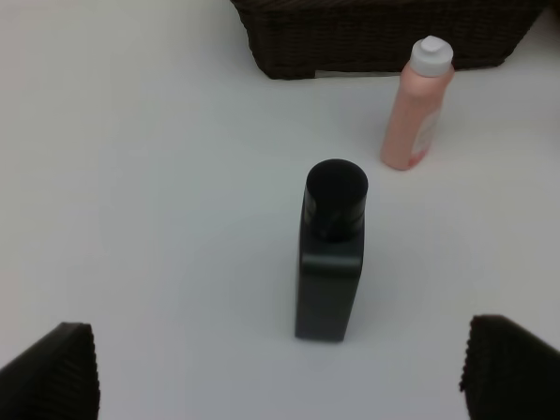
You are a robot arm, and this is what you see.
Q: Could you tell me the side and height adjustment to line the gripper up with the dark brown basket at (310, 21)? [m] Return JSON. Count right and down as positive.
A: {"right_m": 0.04, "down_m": -0.03}
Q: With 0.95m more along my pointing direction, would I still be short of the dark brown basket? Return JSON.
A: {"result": false}
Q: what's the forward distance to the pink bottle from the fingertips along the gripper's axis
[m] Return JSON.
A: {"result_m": 0.28}
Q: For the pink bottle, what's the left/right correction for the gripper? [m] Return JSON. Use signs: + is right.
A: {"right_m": 0.11}
